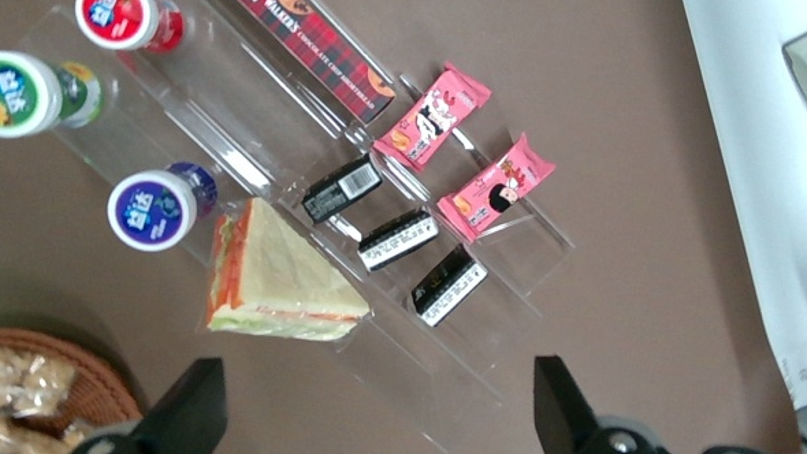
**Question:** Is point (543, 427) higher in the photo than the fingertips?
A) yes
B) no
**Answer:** B) no

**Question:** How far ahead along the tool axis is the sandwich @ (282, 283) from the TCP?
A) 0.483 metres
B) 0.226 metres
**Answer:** B) 0.226 metres

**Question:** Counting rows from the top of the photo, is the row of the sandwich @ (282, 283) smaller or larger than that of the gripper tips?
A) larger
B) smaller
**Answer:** B) smaller

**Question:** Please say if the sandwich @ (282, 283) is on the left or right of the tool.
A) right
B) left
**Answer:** B) left

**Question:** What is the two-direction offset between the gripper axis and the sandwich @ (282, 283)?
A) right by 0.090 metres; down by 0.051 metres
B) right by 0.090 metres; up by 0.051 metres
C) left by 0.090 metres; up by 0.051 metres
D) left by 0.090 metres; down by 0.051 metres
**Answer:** D) left by 0.090 metres; down by 0.051 metres

